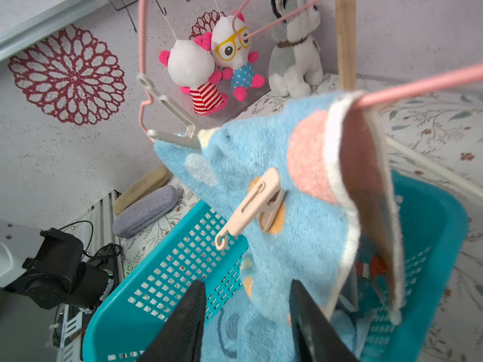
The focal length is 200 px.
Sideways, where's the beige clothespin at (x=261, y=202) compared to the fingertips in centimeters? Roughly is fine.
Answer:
right 1cm
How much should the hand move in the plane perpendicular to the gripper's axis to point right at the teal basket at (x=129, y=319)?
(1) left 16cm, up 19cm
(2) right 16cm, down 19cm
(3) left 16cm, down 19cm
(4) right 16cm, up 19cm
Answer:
3
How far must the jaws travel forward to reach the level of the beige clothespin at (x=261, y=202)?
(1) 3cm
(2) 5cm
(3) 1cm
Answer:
2
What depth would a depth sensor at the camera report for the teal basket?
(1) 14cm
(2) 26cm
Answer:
2
